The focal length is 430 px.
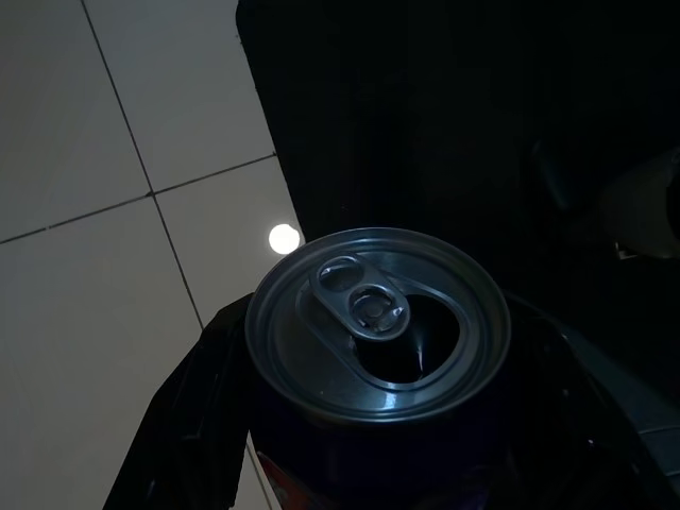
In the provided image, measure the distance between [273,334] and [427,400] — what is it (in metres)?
0.03

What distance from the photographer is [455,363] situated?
6.9cm

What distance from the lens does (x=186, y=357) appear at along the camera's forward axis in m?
0.07

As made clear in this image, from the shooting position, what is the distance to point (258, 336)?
7.5 centimetres

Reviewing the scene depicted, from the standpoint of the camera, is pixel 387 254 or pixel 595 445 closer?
pixel 595 445

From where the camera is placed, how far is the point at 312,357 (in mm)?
72

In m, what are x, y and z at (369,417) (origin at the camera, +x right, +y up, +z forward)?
(0.004, -0.024, 0.063)

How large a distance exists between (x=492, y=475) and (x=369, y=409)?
29 millimetres

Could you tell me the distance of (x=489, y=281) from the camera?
0.08 m

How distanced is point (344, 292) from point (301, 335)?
0.035ft

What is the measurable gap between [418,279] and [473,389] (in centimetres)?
2.3

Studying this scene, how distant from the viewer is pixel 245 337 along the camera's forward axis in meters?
0.07

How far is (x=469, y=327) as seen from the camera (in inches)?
2.89

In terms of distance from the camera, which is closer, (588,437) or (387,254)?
(588,437)

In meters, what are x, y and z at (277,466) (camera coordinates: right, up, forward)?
(-0.011, -0.038, 0.076)

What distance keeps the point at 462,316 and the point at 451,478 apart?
27 mm

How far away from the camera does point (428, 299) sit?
78 mm

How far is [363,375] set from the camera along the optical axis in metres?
0.07

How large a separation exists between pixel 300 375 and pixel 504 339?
0.04 meters

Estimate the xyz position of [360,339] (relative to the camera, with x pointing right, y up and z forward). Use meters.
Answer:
(0.004, -0.014, 0.073)
